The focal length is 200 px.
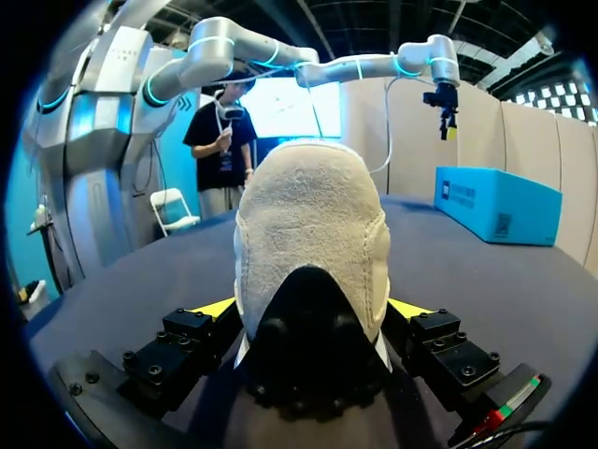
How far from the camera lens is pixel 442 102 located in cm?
40.2

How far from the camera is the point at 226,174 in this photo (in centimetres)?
117.2

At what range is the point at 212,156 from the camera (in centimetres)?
107.6

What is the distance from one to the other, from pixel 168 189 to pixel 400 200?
2281 millimetres

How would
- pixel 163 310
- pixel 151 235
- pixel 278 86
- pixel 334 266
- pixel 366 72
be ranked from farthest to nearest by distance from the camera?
pixel 151 235, pixel 278 86, pixel 366 72, pixel 163 310, pixel 334 266

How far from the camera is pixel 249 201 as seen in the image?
0.233 feet

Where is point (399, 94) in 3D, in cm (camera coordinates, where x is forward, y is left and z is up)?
(142.0, -83.4, 130.6)

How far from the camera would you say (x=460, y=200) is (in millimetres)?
391

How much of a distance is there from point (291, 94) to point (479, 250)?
6.349 ft

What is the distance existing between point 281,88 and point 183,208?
174.2 centimetres

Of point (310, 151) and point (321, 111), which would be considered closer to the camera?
point (310, 151)

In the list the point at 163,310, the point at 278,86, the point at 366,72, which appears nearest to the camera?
the point at 163,310

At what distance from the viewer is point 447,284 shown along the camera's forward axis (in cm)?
17.3

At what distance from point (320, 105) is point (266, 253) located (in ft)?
6.483

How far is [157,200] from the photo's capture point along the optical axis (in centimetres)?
164.4

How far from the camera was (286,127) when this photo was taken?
1682 millimetres

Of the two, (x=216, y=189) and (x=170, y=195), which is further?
(x=170, y=195)

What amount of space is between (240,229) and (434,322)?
0.089 meters

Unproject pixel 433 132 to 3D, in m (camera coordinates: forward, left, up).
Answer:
(1.376, -1.092, 0.885)

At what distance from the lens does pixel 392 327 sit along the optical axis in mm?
88

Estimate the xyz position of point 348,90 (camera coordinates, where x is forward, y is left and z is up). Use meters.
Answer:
(1.663, -0.383, 1.469)

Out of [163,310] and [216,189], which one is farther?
[216,189]

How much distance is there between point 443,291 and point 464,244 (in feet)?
0.569
